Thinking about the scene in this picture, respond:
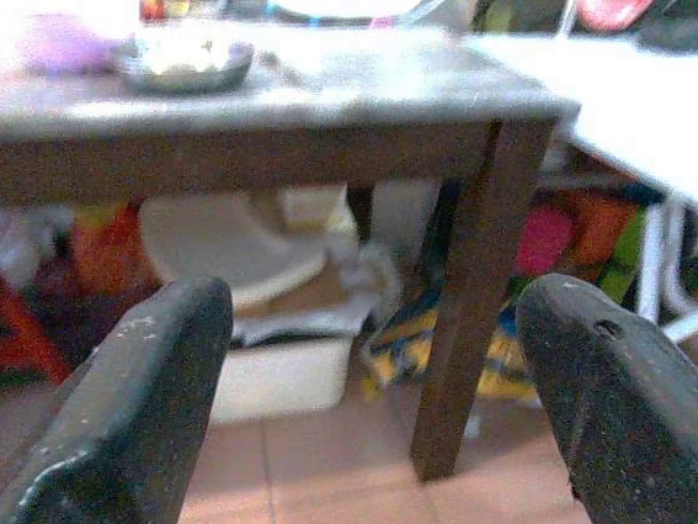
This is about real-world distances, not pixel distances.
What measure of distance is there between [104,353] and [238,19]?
81.6 cm

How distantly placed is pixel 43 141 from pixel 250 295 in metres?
0.499

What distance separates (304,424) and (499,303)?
0.529 metres

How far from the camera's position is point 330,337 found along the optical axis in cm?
97.0

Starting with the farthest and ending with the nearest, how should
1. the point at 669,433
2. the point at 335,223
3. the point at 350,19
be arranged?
the point at 335,223, the point at 350,19, the point at 669,433

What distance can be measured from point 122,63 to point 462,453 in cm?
87.7

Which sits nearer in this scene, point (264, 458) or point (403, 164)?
point (403, 164)

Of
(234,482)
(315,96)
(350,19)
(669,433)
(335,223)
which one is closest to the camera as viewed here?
(669,433)

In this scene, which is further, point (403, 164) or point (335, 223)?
point (335, 223)

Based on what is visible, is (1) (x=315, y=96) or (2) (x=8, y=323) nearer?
(1) (x=315, y=96)

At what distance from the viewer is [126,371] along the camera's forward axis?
64 millimetres

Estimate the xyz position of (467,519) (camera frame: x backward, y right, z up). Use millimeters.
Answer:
(-866, 209, -455)

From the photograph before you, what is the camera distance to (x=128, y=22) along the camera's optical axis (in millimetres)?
482

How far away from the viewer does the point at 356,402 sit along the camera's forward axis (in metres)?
1.068

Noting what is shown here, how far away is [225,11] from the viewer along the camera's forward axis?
2.719ft

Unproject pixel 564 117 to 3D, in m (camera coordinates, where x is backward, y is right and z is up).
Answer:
(-0.517, 0.222, 0.148)

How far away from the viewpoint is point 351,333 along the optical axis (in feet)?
3.139

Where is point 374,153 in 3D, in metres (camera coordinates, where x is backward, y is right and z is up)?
(-0.499, 0.026, 0.107)

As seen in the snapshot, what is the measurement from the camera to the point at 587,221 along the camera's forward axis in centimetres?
101.2

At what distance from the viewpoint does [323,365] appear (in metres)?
0.994

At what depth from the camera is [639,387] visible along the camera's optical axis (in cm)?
6.7

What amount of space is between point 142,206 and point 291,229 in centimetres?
32.7

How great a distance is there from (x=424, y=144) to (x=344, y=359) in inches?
23.14
